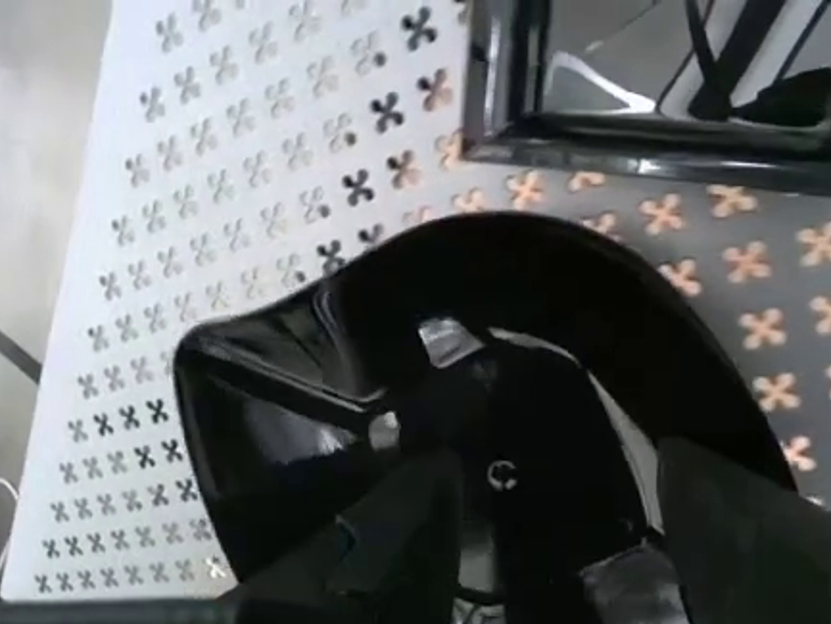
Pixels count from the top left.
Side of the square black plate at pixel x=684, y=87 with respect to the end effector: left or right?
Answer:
Right.
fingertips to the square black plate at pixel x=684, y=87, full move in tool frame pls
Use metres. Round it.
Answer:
Right: 0.02 metres, then up: 0.06 metres, then forward: 0.01 metres.
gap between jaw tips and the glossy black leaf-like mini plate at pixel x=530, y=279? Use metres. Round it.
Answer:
0.03 metres.
